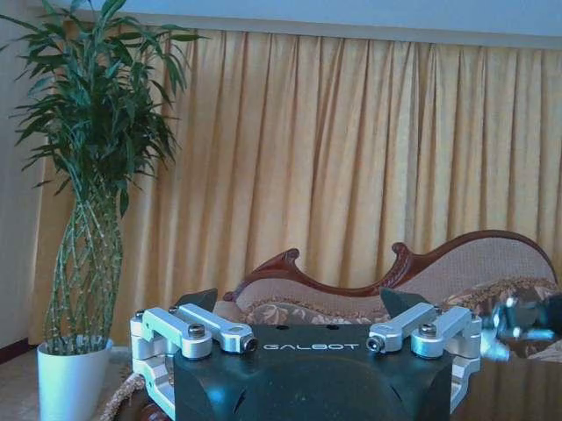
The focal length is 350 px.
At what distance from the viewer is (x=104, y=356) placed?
172.0 cm

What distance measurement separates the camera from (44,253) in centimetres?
241.7

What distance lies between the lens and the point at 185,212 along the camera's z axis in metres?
2.397

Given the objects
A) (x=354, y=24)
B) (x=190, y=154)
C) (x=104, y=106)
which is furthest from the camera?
(x=190, y=154)

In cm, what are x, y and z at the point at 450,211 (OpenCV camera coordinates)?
(114.4, -1.7, 235.8)

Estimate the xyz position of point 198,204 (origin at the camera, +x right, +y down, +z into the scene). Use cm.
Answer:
(-57.9, -6.6, 239.8)

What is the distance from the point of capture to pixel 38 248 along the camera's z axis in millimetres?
2415

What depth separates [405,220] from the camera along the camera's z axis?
2290mm

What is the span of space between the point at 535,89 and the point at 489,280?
1.546 metres

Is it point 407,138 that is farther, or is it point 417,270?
point 407,138

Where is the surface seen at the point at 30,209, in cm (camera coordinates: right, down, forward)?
(-172.4, -3.4, 234.5)

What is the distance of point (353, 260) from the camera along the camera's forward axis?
235.2cm

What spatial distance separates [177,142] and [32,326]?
165.0 centimetres

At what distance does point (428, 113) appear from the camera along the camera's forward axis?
2.380 m

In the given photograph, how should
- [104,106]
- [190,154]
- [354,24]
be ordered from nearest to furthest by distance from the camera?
[104,106] < [354,24] < [190,154]

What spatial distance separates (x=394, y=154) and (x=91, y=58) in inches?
73.01

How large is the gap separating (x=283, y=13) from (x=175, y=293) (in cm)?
190.9

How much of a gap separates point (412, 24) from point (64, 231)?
2.644 m

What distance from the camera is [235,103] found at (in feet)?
7.914

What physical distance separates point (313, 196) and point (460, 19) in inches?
53.66

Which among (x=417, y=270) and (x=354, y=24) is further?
(x=354, y=24)

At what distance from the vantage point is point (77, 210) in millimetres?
1686
